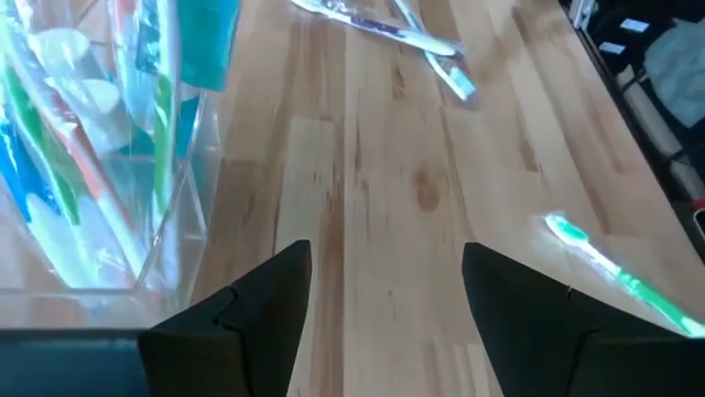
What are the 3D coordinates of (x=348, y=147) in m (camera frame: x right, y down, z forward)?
(-0.005, -0.042, 0.280)

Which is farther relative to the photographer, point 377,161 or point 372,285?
point 377,161

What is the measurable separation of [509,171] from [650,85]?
243.1 centimetres

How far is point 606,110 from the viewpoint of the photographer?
38.9 cm

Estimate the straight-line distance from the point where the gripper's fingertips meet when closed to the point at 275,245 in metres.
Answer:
0.130

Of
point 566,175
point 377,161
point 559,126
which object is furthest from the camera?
point 559,126

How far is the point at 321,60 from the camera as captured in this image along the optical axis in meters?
0.325

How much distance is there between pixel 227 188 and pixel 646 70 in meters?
2.680

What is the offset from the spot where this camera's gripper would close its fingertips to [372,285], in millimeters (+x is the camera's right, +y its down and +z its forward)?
(1, 33, 116)

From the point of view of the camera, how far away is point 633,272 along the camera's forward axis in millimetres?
279

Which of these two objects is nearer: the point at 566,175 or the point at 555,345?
the point at 555,345

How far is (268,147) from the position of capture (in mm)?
262

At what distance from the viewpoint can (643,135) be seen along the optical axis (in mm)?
381

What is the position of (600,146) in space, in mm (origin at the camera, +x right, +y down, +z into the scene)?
(247, -56, 354)

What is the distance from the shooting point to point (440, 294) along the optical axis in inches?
9.16

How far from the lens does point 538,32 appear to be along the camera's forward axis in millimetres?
446

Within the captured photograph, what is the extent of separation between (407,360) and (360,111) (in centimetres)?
19.5

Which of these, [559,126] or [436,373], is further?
[559,126]

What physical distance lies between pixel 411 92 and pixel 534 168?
0.427 feet

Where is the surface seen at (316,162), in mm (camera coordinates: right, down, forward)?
(-28, -29, 265)

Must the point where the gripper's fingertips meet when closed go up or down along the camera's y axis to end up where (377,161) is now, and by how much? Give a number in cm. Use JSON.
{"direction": "up", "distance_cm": 5.0}

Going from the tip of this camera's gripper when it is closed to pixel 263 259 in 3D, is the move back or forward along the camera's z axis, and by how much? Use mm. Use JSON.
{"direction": "forward", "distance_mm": 108}

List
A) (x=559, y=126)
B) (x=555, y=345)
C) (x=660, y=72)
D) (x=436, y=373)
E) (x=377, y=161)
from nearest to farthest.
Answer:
1. (x=555, y=345)
2. (x=436, y=373)
3. (x=377, y=161)
4. (x=559, y=126)
5. (x=660, y=72)

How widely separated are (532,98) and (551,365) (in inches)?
14.31

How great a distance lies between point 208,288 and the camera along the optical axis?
20.2 centimetres

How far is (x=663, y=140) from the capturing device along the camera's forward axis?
1.909m

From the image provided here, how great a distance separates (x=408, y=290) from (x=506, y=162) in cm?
15.7
